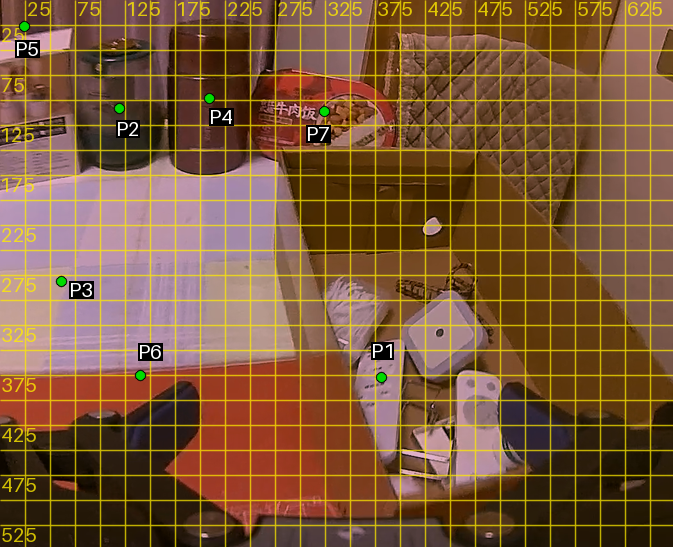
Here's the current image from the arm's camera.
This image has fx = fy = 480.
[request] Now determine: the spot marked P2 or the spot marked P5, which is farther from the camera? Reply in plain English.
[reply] The more distant is the spot marked P5.
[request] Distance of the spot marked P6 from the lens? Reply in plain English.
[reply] 375 millimeters or so.
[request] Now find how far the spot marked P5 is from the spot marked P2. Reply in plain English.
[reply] Estimated: 967 millimeters.
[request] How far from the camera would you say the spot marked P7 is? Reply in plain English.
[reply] 626 millimeters.
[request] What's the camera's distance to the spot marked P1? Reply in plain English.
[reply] Approximately 366 millimeters.
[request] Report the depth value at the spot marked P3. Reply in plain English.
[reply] Around 437 millimeters.
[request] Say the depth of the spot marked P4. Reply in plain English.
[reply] The depth is 560 millimeters.
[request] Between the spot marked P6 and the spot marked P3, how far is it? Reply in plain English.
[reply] Around 155 millimeters.
